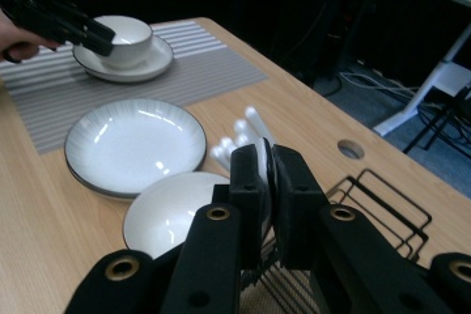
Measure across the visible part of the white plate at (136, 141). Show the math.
Physical size ~ 17.9 cm
Edge pixels: (72, 173), (193, 116)
Size in pixels = sqrt((193 - 72)**2 + (173 - 116)**2) = 134 px
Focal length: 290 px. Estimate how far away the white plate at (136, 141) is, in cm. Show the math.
Distance from the camera = focal length * physical size / size in pixels = 290 * 17.9 / 134 = 38.7 cm
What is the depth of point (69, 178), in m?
0.364
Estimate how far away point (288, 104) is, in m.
0.563
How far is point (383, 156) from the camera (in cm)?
50.2
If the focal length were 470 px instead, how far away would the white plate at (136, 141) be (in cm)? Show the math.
Distance from the camera = focal length * physical size / size in pixels = 470 * 17.9 / 134 = 62.8 cm
